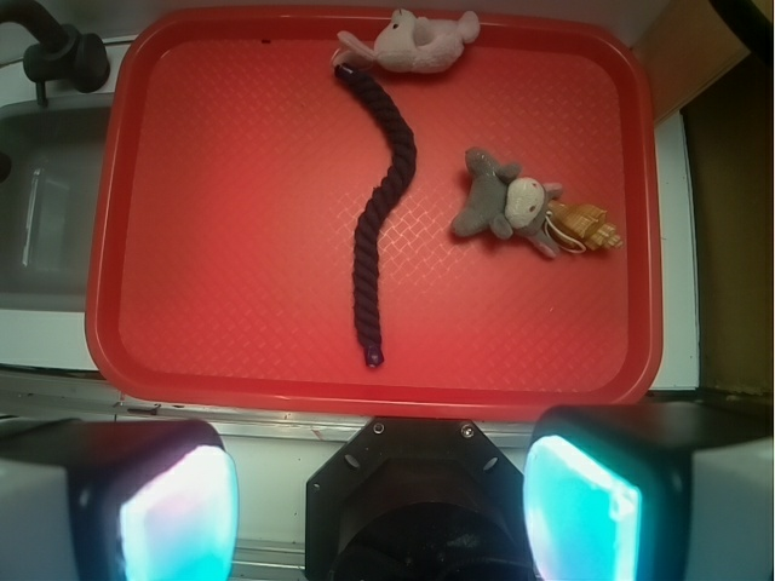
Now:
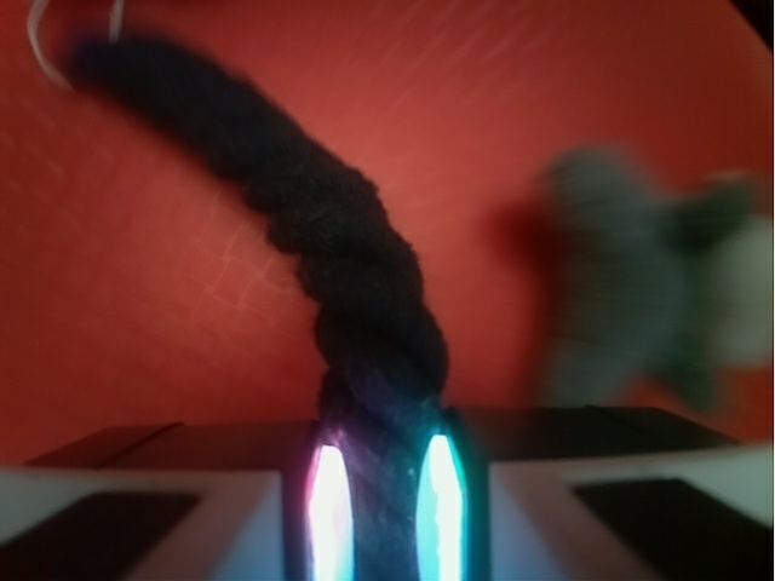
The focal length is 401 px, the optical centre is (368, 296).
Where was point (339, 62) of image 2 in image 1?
[426, 109]
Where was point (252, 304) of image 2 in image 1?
[372, 172]
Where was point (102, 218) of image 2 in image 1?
[337, 132]
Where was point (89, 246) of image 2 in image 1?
[330, 139]
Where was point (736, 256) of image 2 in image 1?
[516, 185]
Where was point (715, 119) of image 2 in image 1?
[570, 164]
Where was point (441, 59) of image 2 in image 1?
[460, 117]
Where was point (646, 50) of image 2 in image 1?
[545, 131]
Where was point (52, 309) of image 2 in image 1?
[312, 153]
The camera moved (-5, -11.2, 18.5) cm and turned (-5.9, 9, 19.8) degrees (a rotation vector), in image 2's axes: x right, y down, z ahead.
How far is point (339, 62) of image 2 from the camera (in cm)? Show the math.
In image 1: (426, 109)
Lens distortion: small
Corrected for the turn = (426, 109) rotated by (5.9, -9, -19.8) degrees = (287, 58)
Shift in x = 287 − 339 = -52 px
Pixels from centre = 287 − 368 = -81 px
Depth = (focal length × move right − pixels from centre × move ahead) / shift = (401 × (-5) − (-81) × 18.5) / (-52) = (-2005 − (-1498.5)) / (-52) = -506.5 / (-52) = 9.7 cm
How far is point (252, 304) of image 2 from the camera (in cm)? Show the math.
In image 1: (372, 172)
Lens distortion: small
Corrected for the turn = (372, 172) rotated by (5.9, -9, -19.8) degrees = (256, 140)
Shift in y = 140 − 304 = -164 px
Pixels from centre = 140 − 296 = -156 px
Depth = (focal length × move down − pixels from centre × move ahead) / shift = (401 × (-11.2) − (-156) × 18.5) / (-164) = (-4491.2 − (-2886)) / (-164) = -1605.2 / (-164) = 9.8 cm
